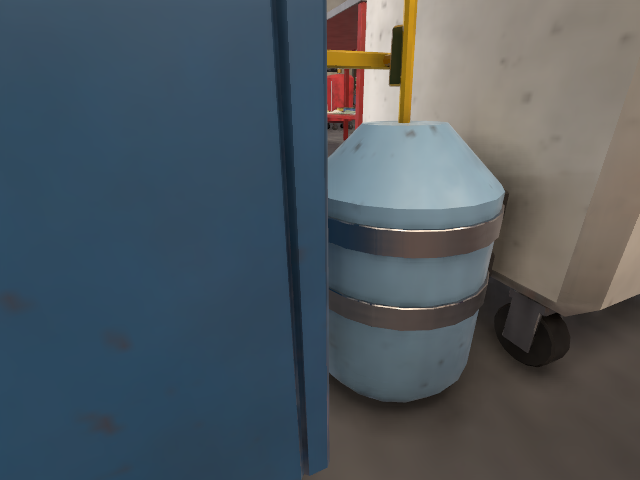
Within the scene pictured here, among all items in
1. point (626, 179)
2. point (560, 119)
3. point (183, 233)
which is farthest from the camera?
point (560, 119)

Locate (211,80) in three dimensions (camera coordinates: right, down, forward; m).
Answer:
(-0.038, -0.057, 0.111)

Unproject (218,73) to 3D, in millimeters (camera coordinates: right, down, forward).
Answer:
(-36, -59, 111)

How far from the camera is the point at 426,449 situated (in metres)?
0.37

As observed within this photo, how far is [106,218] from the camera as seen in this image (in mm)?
114

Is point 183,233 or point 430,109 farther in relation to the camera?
point 430,109

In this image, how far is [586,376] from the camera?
0.46m

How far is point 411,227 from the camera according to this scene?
0.30 m

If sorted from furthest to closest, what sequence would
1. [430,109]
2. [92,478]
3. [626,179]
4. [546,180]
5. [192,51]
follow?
[430,109] → [546,180] → [626,179] → [92,478] → [192,51]

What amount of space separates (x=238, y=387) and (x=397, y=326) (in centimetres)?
22.1

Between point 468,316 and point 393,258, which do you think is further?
point 468,316

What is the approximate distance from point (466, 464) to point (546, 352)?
0.658 feet

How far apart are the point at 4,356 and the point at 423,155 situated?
32.6 cm

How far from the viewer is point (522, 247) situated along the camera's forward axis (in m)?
0.40

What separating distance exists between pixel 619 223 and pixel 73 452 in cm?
47.2

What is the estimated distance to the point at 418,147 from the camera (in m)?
0.32

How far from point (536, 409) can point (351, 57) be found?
504mm

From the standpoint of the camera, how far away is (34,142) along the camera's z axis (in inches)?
3.88

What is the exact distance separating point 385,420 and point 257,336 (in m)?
0.32

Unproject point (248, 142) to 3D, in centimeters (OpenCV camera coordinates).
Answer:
(-2.8, -3.8, 12.4)

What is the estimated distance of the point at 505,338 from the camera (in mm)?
499

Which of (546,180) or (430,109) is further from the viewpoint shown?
(430,109)

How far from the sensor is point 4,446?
129 millimetres
